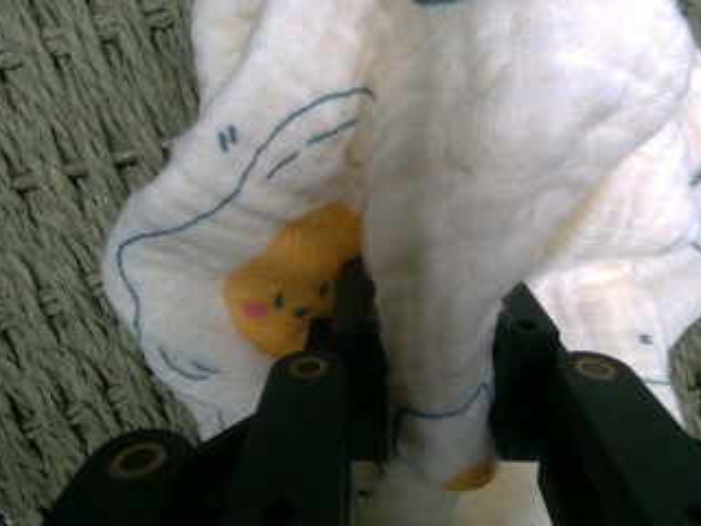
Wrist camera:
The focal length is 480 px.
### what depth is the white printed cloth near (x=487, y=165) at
I'd estimate 6.6 cm.

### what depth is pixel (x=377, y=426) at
I'd estimate 8.1 cm.

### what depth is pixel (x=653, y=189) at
I'd estimate 8.3 cm.

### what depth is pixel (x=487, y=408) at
I'd estimate 7.8 cm.

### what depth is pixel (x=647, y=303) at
I'd estimate 8.8 cm.

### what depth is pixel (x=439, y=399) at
I'd estimate 7.5 cm.

